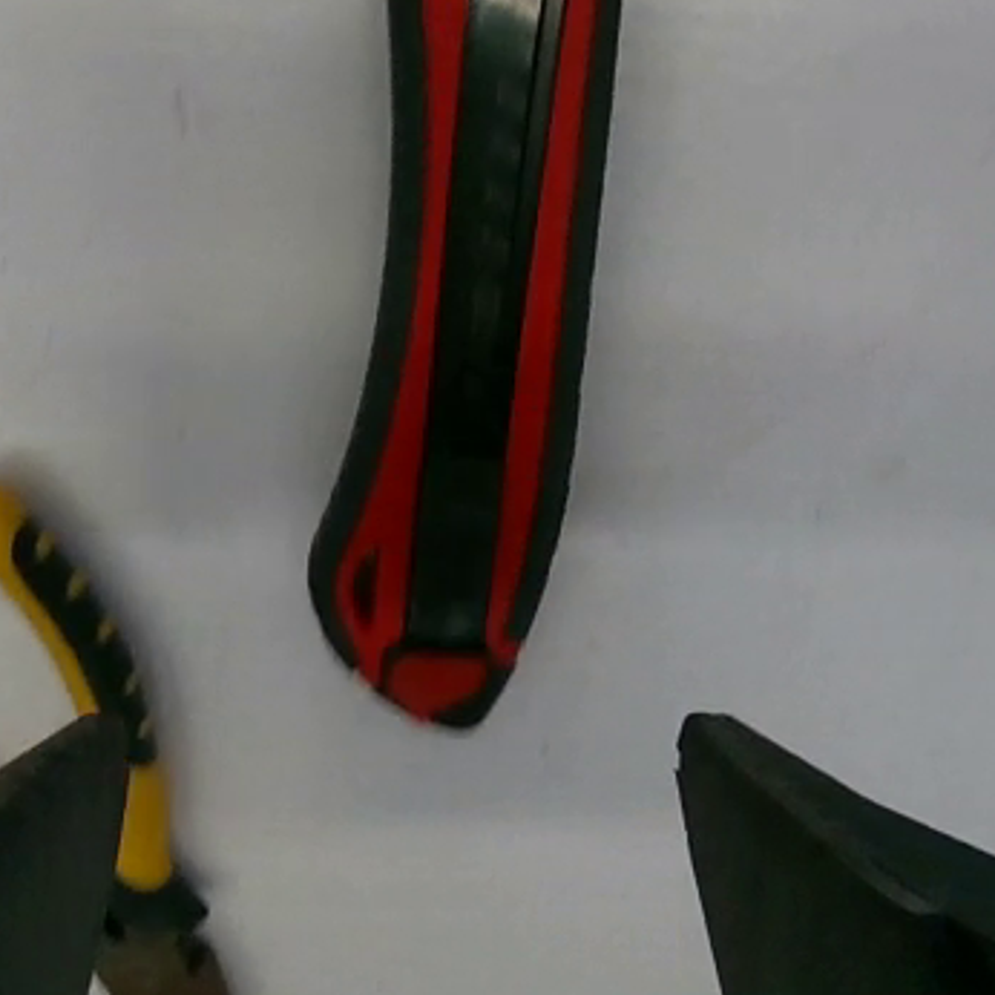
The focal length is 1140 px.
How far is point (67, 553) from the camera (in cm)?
20.2
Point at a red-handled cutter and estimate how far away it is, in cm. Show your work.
Pixel: (487, 242)
Edges: (383, 276), (588, 304)
Span in pixels = √((588 - 383)² + (304 - 276)²) = 207 px
True span ≈ 3.1 cm
Distance from the camera = focal length × true span / span in pixels = 1140 × 3.1 / 207 = 17.1 cm
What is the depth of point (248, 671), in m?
0.213
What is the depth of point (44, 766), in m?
0.120
